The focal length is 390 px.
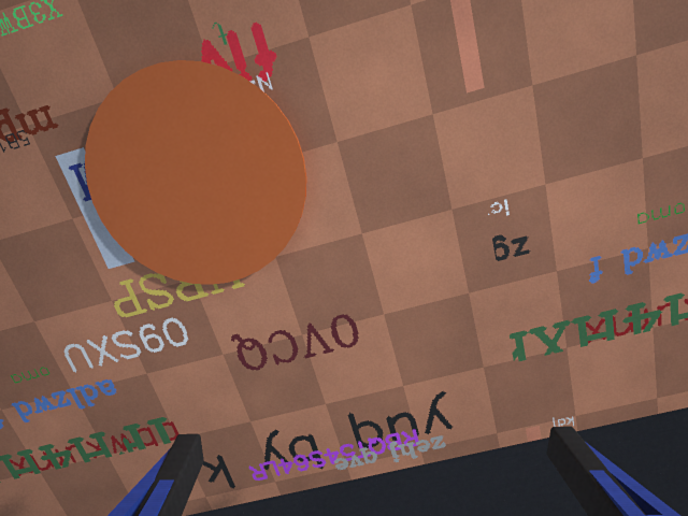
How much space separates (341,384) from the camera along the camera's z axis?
0.609ft

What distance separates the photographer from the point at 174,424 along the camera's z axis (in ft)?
0.632

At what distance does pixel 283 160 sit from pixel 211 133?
0.029 m

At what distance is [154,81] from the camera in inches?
5.70

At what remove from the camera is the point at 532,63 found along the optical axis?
14.6cm

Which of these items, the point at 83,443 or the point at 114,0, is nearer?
the point at 114,0

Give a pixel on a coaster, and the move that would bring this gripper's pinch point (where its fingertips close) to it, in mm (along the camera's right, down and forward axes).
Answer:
(195,172), offset (-67, -82, 52)

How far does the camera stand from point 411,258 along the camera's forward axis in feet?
0.550

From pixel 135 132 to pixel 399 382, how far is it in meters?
0.155

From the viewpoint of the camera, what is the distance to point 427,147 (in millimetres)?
155

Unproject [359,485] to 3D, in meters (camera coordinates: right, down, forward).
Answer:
(0.055, 0.809, 1.389)

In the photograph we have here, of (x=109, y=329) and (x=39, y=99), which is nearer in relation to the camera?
(x=39, y=99)

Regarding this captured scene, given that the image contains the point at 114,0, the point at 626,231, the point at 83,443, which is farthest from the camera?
the point at 83,443

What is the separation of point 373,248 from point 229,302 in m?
0.068

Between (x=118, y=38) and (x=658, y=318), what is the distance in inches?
9.88

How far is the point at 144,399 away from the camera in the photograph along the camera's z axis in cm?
18.9

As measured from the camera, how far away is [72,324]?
0.178 meters

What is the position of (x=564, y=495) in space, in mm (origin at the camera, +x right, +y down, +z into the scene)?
(789, 847, 1395)
